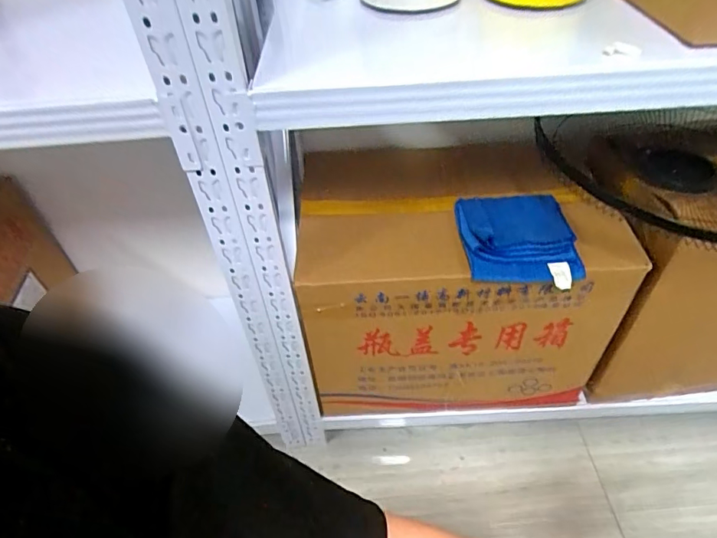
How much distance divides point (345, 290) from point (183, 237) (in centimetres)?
65.6

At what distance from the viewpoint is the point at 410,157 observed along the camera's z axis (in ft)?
3.389

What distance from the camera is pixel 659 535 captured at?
104.3cm

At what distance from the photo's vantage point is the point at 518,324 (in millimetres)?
859

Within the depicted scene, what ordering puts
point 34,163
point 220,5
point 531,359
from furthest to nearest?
point 34,163
point 531,359
point 220,5

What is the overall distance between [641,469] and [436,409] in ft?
1.709

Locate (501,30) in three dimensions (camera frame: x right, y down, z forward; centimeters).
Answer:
(20.8, -34.8, 69.0)

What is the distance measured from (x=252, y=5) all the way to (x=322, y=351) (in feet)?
2.064

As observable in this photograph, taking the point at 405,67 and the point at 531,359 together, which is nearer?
the point at 405,67

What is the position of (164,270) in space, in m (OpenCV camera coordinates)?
(-0.560, 0.006, 1.365)

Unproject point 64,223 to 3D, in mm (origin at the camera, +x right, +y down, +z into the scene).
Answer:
(-793, -123, 1277)

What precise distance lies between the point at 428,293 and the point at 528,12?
444mm

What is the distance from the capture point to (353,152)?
1034mm

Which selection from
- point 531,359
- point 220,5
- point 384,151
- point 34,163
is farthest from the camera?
point 34,163

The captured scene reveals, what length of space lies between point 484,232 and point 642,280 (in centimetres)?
26.7

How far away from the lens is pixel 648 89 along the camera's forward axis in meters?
0.546

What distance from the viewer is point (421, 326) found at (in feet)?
2.815

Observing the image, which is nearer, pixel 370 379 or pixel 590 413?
pixel 370 379

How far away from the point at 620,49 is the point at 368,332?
1.858ft

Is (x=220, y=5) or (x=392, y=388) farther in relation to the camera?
(x=392, y=388)

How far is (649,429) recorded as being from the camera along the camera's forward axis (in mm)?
1177

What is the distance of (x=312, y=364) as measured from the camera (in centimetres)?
95.2

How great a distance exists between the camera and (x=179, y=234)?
4.100 feet
